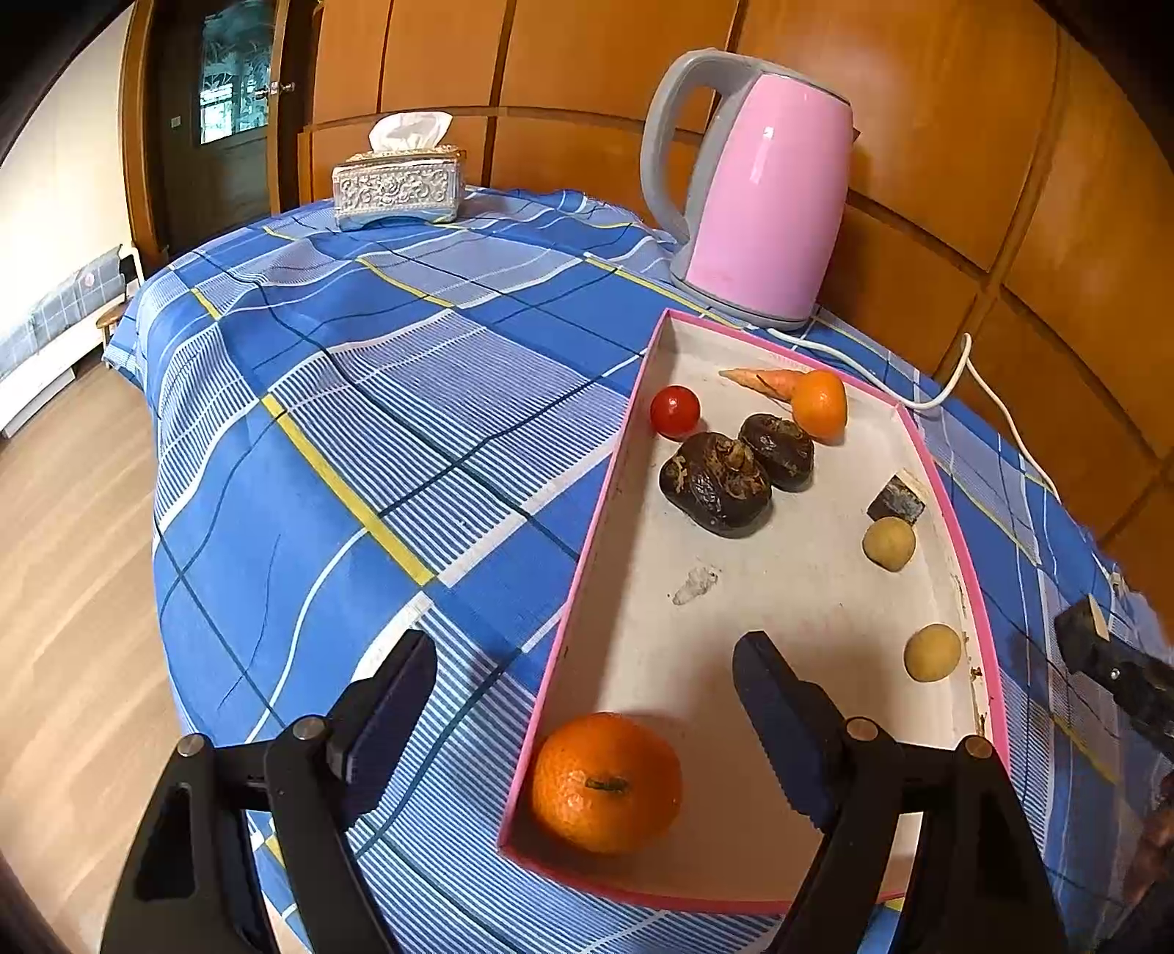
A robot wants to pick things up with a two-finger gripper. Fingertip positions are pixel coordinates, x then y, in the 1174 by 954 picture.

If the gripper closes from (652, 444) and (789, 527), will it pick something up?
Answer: Yes

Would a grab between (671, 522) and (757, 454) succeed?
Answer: No

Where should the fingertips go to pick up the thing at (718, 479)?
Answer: [[644, 456], [777, 533]]

